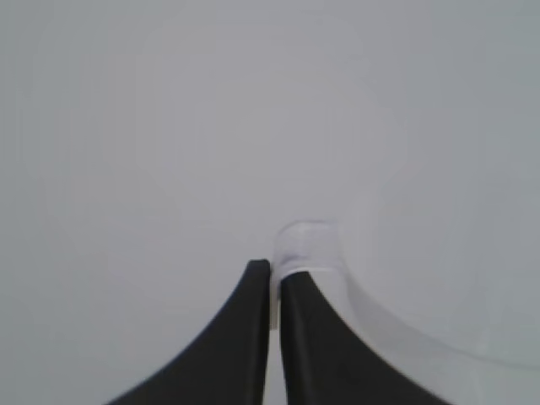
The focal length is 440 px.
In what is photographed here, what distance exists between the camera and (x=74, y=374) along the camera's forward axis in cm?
28.7

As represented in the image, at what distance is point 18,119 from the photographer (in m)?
0.309

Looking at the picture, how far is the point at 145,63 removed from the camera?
31.1 cm

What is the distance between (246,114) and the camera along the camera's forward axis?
0.303m

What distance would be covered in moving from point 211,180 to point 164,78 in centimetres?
8.0

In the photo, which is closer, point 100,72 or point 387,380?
point 387,380

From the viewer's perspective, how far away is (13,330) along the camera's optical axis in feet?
0.955

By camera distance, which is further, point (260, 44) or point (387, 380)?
point (260, 44)

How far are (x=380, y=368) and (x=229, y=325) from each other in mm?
30

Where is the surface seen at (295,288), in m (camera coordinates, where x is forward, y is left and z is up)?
(0.100, -0.005, -0.022)

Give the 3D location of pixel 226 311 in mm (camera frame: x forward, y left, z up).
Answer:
(91, 10, -25)

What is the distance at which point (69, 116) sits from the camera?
30.8cm

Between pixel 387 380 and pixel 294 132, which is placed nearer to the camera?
pixel 387 380

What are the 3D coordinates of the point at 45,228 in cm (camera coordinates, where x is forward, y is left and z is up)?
(29.8, 15.7, -2.5)

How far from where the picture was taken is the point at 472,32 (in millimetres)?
305

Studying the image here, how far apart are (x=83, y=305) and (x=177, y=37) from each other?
0.642 feet

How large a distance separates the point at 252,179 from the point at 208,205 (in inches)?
1.36

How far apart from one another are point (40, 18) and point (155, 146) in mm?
129

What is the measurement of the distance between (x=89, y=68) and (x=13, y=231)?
0.408ft

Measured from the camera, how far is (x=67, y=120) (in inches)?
12.12

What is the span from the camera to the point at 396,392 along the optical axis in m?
0.063
